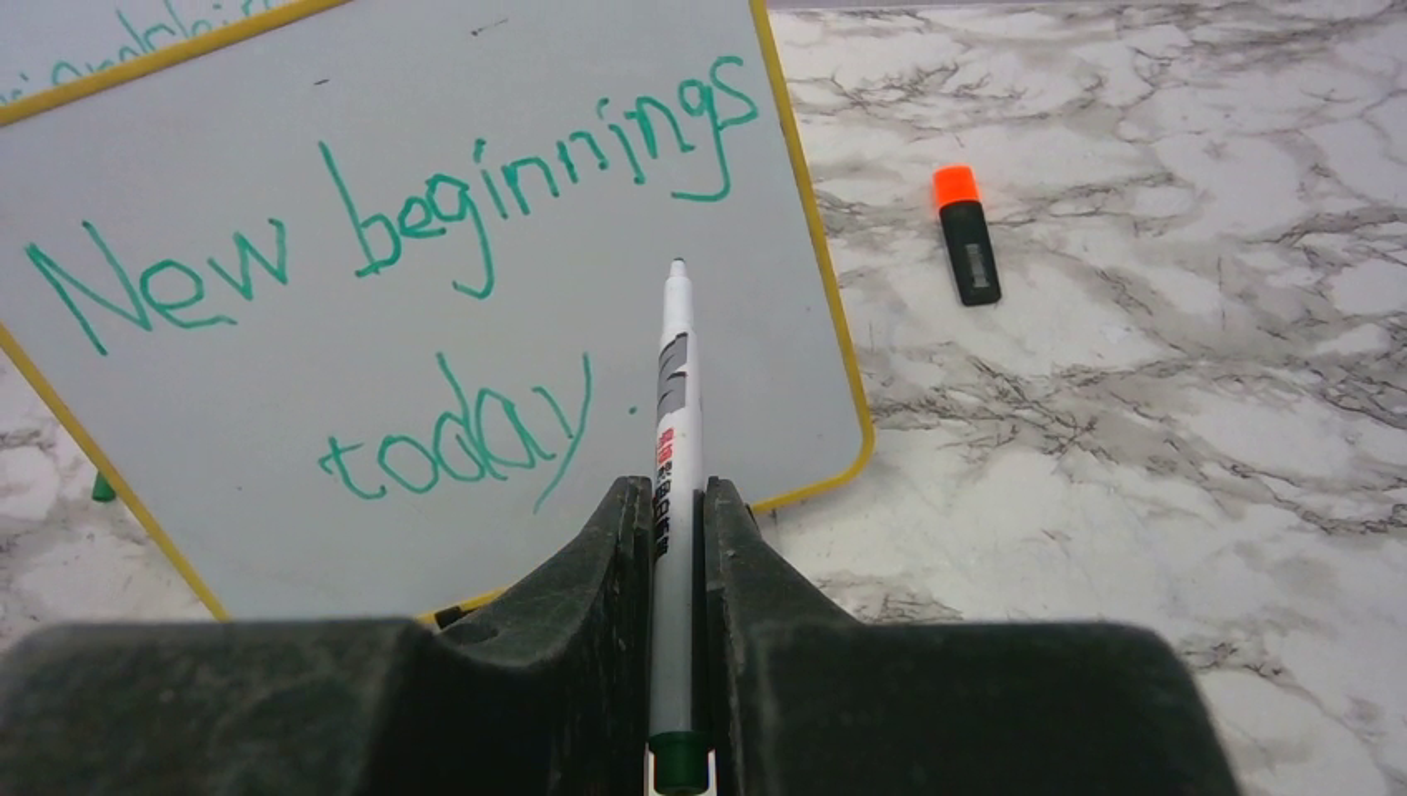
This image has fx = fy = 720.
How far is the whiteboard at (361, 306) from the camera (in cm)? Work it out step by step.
Physical span ≈ 34.6 cm
Endpoints: (39, 392), (808, 189)
Span in the image = sqrt((808 - 39)^2 + (392 - 189)^2) = 795 px
Depth = focal length * physical span / span in the image = 720 * 34.6 / 795 = 31.3 cm
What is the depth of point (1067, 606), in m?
0.354
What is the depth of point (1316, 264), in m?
0.423
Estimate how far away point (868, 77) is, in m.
0.564
